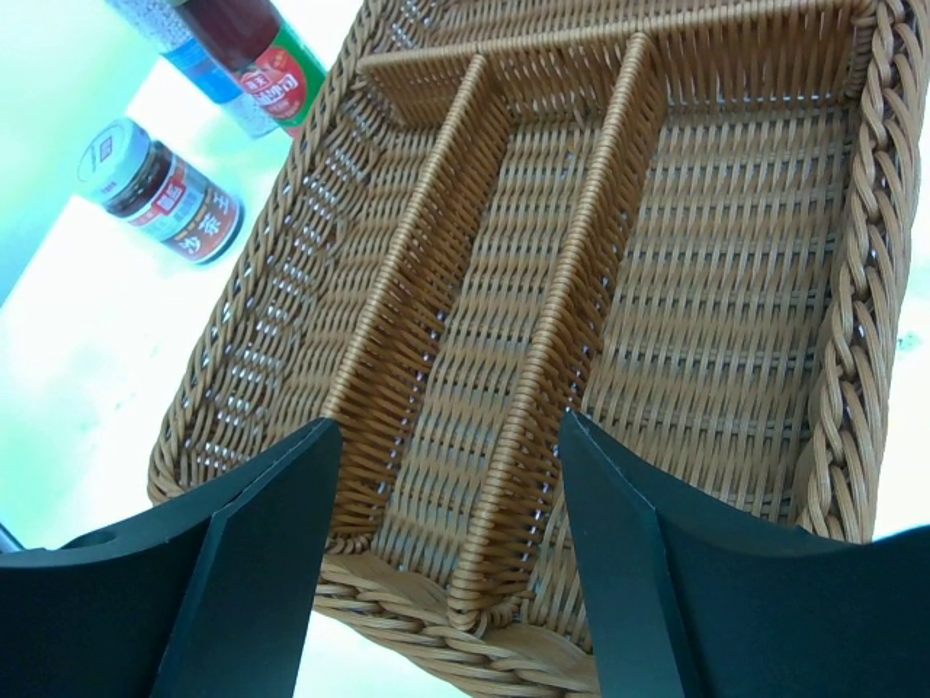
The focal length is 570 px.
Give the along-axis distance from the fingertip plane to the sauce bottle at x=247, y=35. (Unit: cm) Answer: Around 28.8 centimetres to go.
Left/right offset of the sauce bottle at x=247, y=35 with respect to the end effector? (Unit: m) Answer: Close to 0.126 metres left.
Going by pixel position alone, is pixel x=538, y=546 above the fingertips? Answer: No.
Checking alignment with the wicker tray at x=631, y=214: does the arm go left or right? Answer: Hmm, right.
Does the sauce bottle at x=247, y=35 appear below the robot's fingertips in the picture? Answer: No.
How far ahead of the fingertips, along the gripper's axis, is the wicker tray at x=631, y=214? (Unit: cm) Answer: Looks like 13.7 centimetres.
